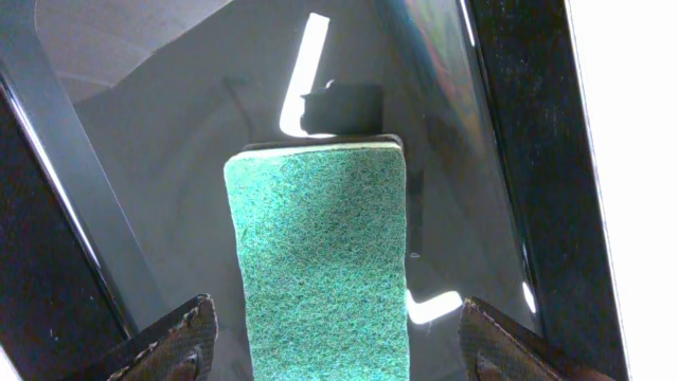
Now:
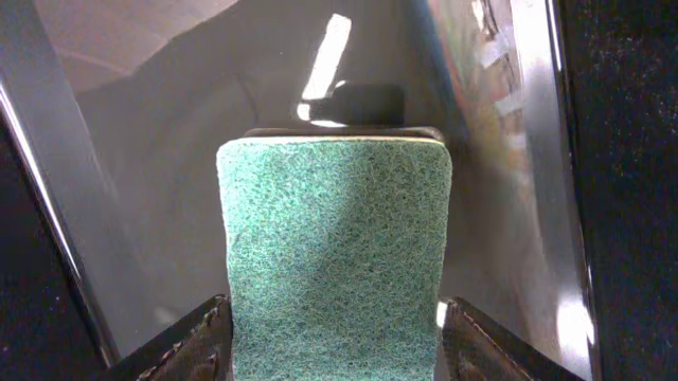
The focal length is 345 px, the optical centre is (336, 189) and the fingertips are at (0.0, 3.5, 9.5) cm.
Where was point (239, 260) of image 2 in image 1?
[247, 250]
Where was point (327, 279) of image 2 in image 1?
[317, 259]
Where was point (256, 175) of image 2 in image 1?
[255, 182]
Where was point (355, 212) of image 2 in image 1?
[334, 205]
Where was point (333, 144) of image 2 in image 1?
[312, 154]
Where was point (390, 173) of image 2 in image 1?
[358, 173]
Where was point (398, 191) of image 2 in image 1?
[365, 187]
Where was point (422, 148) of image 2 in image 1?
[381, 153]
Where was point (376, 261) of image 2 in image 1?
[353, 242]
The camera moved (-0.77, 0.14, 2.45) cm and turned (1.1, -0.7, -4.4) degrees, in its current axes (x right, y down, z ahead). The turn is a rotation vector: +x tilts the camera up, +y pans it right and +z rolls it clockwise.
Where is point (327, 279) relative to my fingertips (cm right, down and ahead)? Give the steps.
In image 1: (317, 259)
Lens distortion: small
With the camera's turn undone = (317, 259) rotated by (-1.1, 0.7, 4.4) degrees = (316, 264)
Disparity in y = 264 − 279 = -15 px
Pixels from centre = 264 − 189 = 75 px
Depth = (focal length × move down − pixels from centre × move ahead) ÷ disparity = (345 × 0.14 − 75 × 2.45) ÷ (-15) = (48.3 − 183.75) ÷ (-15) = -135.45 ÷ (-15) = 9.0 cm
Right of the camera = (x − centre x) × depth ÷ focal length = (327 − 336) × 9.0 ÷ 345 = -0.2 cm
Down from the camera = (y − centre y) × depth ÷ focal length = (279 − 189) × 9.0 ÷ 345 = 2.3 cm
From the fingertips = (right, down, depth) − fingertips = (-0.2, 2.3, 9.0) − (0.0, 3.5, 9.5) = (-0.2, -1.2, -0.5) cm
If I closed now, would that point be between the fingertips? maybe
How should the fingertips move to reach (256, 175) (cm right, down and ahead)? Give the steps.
In image 1: (255, 182)
Lens distortion: small
With the camera's turn undone = (255, 182) rotated by (-1.1, 0.7, 4.4) degrees = (260, 183)
Disparity in y = 183 − 175 = 8 px, too small to triangulate
Depth by eye ≈ 7.9 cm
Right of the camera = (x − centre x) × depth ÷ focal length = (256 − 336) × 7.9 ÷ 345 = -1.8 cm
Down from the camera = (y − centre y) × depth ÷ focal length = (175 − 189) × 7.9 ÷ 345 = -0.3 cm
From the fingertips = (right, down, depth) − fingertips = (-1.8, -0.3, 7.9) − (0.0, 3.5, 9.5) = (-1.8, -3.8, -1.6) cm
If I closed now, would that point be between the fingertips? no
